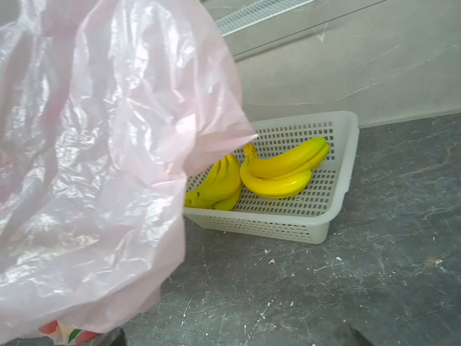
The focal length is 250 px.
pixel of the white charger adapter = No white charger adapter in this image.
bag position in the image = (47, 165)
